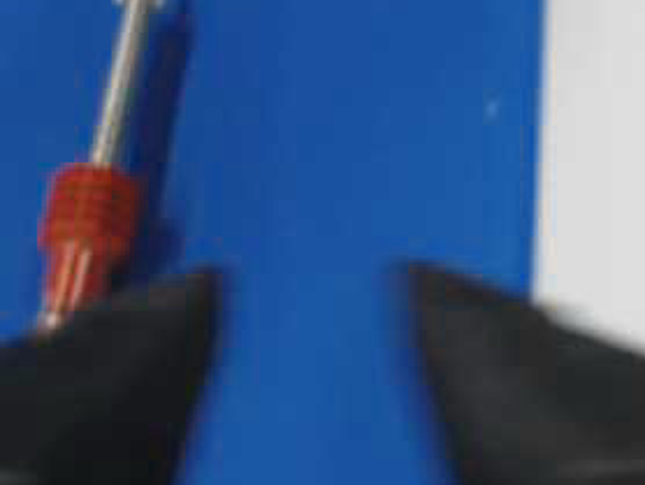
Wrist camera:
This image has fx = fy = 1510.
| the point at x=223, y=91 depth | 44.7 centimeters. |
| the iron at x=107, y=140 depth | 41.2 centimeters. |
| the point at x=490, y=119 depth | 43.8 centimeters. |
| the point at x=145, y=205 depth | 42.5 centimeters. |
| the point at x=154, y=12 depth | 44.6 centimeters. |
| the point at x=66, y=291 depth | 38.9 centimeters. |
